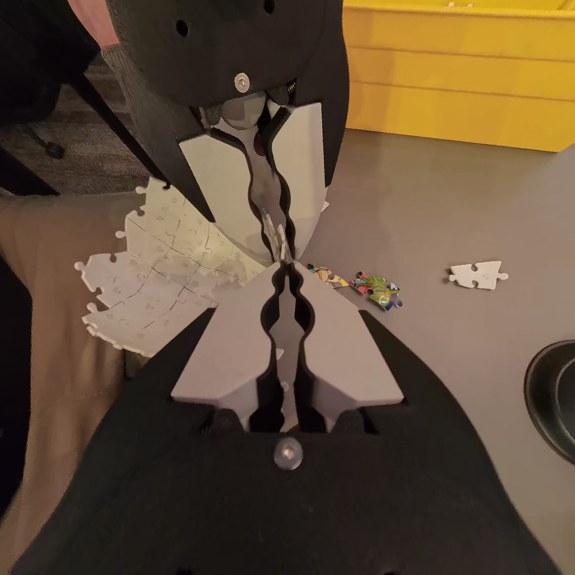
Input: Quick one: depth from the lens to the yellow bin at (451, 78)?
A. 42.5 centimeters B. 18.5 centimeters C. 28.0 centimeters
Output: B. 18.5 centimeters
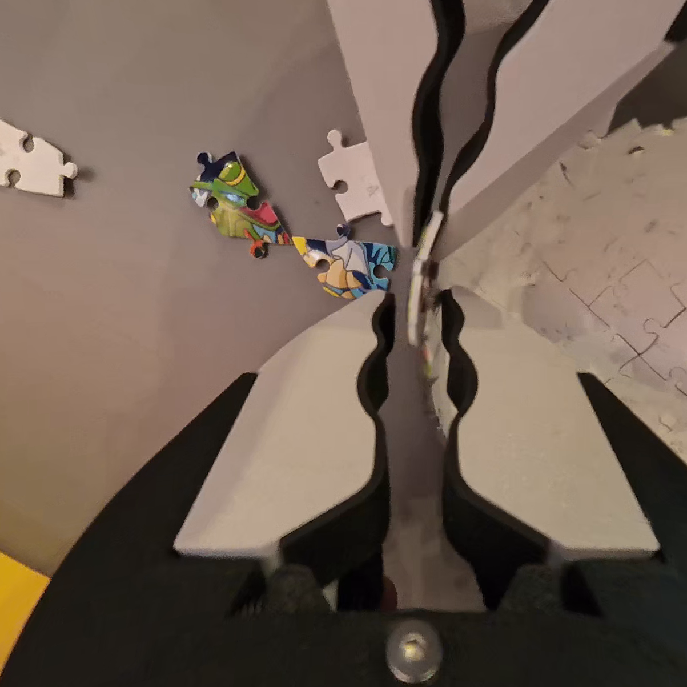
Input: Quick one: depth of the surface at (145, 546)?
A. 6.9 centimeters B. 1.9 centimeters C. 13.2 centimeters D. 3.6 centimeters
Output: A. 6.9 centimeters
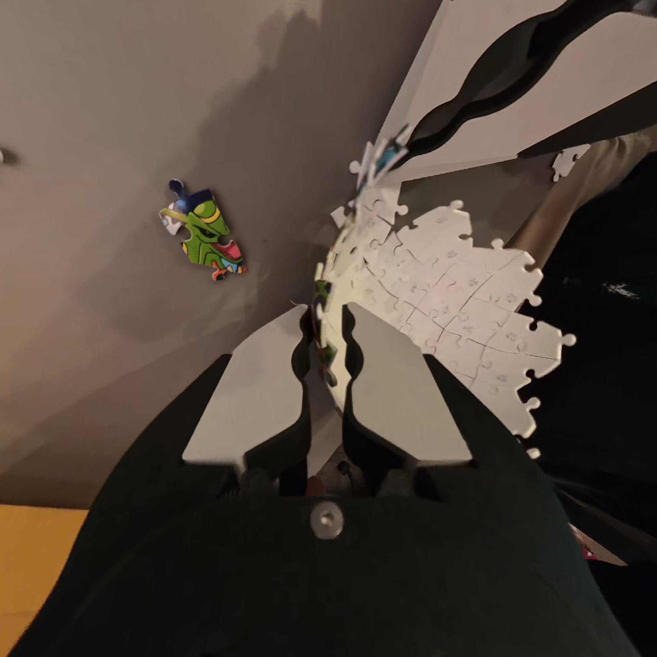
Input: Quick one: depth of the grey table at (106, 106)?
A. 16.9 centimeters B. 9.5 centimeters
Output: B. 9.5 centimeters
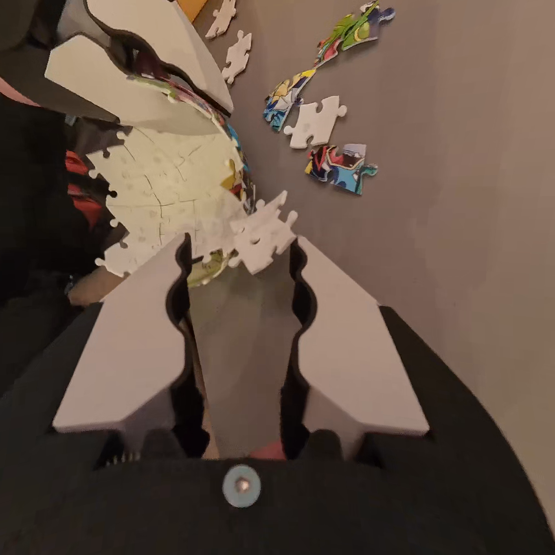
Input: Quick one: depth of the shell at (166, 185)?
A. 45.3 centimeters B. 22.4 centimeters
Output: B. 22.4 centimeters
